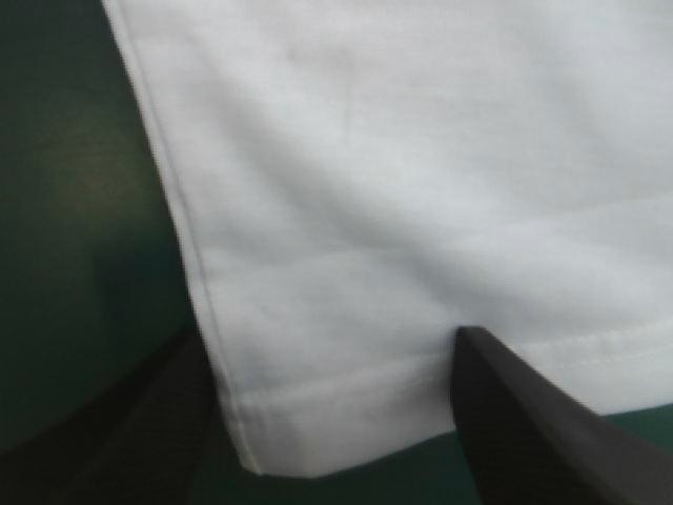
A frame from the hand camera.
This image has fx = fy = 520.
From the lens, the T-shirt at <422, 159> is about 4.2 inches away.
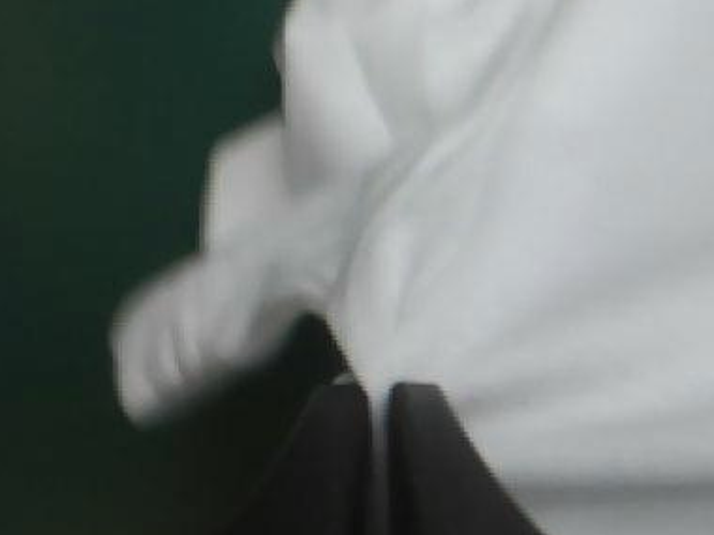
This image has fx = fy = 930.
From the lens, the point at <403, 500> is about 3.8 inches away.
